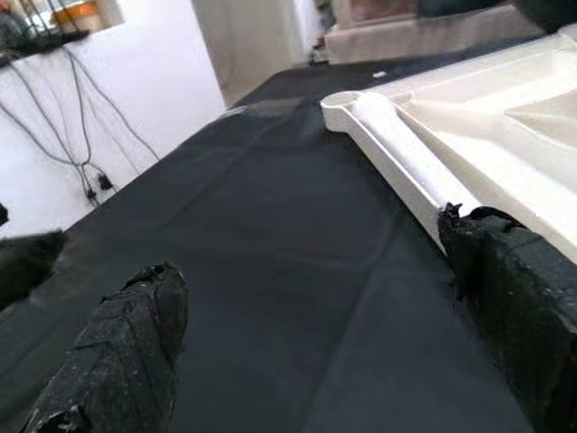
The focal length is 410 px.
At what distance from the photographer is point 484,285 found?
8.5 cm

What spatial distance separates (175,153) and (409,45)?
0.713m

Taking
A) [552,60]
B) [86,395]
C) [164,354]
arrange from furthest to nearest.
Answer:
1. [552,60]
2. [164,354]
3. [86,395]

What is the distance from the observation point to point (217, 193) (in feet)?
1.412

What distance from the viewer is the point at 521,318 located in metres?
0.073

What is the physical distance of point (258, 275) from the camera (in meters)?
0.319

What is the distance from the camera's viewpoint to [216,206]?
0.409m

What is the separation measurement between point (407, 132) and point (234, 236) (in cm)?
19.8

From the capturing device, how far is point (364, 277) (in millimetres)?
310

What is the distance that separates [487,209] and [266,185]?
34.5 centimetres

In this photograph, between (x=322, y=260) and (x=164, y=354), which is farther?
(x=322, y=260)

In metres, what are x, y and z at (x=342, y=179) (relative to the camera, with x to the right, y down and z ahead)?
(0.056, -0.039, 0.435)

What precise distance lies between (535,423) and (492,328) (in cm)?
1.7

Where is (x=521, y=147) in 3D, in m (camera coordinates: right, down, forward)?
(0.209, -0.062, 0.375)

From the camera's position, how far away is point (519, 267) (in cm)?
7.4

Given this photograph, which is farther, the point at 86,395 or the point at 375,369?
the point at 375,369

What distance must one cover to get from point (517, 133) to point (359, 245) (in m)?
0.187

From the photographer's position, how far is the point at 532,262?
74 mm

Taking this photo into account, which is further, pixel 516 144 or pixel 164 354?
pixel 516 144

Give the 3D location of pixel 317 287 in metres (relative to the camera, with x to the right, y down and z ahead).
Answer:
(0.021, 0.052, 0.304)

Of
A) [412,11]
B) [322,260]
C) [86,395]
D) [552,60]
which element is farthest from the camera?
[412,11]

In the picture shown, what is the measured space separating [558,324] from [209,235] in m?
0.324

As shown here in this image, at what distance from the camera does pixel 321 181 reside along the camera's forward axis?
0.437m
